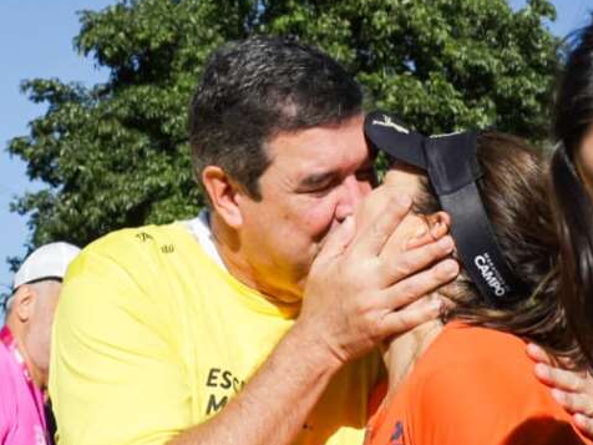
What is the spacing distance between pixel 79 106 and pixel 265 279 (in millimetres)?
23879

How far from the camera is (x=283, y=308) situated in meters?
3.70

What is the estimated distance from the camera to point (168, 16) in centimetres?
2589

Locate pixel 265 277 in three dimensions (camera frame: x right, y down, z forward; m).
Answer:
(-0.09, 0.15, 3.66)

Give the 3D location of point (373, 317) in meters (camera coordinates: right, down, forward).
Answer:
(0.18, 0.23, 3.13)

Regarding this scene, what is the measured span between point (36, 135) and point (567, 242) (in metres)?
26.4

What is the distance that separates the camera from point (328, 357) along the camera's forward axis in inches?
125

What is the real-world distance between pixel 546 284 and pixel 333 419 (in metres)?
0.83

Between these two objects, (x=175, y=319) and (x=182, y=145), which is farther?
(x=182, y=145)

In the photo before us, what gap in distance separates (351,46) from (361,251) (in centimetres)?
2127

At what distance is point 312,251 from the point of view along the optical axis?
364cm

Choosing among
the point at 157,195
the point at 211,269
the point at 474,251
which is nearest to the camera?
the point at 474,251

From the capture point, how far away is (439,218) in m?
3.10

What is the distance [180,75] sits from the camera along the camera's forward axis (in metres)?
24.4

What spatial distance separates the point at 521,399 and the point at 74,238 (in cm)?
2321

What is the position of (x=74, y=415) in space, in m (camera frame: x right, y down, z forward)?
(-0.55, 0.48, 3.25)

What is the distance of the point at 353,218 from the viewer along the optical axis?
3350mm

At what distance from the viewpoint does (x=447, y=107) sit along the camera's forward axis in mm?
22273

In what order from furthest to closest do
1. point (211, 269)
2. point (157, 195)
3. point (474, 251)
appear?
point (157, 195)
point (211, 269)
point (474, 251)

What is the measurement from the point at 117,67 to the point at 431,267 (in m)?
24.3

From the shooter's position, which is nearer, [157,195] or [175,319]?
[175,319]

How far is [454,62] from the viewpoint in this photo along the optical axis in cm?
2393

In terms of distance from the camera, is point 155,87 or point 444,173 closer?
point 444,173
